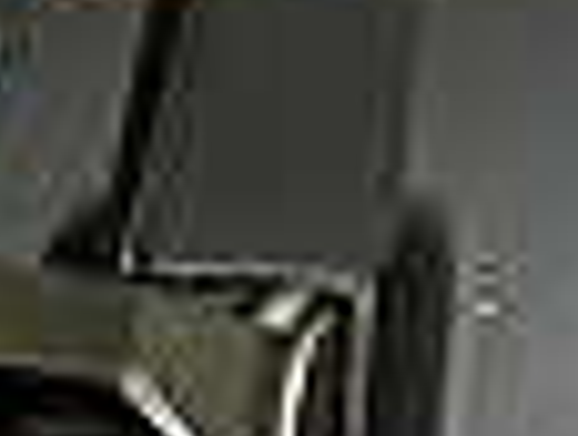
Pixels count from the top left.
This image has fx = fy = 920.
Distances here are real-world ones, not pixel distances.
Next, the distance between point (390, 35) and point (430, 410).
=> 23.4 cm
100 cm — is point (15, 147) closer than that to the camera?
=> Yes
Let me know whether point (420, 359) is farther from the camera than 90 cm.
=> No
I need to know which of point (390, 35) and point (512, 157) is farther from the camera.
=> Point (390, 35)
